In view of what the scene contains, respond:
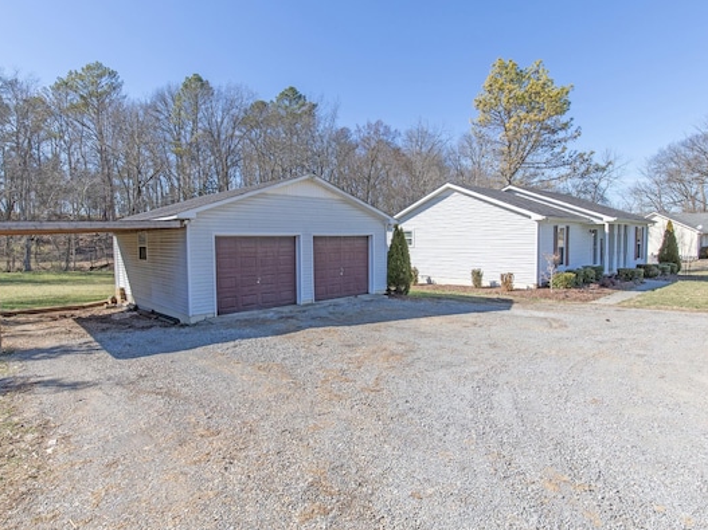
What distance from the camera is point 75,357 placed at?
6.98 m

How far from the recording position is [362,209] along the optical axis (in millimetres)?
13512

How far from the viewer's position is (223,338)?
8.30m

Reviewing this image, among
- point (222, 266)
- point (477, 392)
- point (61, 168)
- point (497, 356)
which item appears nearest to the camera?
point (477, 392)

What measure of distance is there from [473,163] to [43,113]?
30.0m

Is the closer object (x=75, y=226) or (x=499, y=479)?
(x=499, y=479)

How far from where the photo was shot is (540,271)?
15985 mm

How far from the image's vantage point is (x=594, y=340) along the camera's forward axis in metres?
8.21

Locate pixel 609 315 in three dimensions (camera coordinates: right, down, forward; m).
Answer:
(6.38, 1.27, 10.91)

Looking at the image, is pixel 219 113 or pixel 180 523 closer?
pixel 180 523

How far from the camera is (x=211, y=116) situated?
30.3 m

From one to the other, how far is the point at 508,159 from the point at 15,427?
31766 millimetres

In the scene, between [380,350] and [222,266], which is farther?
[222,266]

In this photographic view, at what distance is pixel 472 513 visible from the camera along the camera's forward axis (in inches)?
113

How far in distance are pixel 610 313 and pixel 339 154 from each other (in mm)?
24335

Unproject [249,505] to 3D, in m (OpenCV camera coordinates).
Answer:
(-0.74, 1.68, 2.94)

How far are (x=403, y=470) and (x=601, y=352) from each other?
17.7ft

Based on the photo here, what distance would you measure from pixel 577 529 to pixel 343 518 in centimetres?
146

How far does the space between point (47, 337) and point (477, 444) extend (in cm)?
889

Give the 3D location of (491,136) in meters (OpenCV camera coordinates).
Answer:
(10.02, -9.50, 31.38)

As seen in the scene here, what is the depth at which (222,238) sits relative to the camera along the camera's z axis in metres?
10.5

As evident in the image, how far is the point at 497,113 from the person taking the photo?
30681 millimetres

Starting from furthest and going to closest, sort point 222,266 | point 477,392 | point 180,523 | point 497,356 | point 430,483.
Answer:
1. point 222,266
2. point 497,356
3. point 477,392
4. point 430,483
5. point 180,523
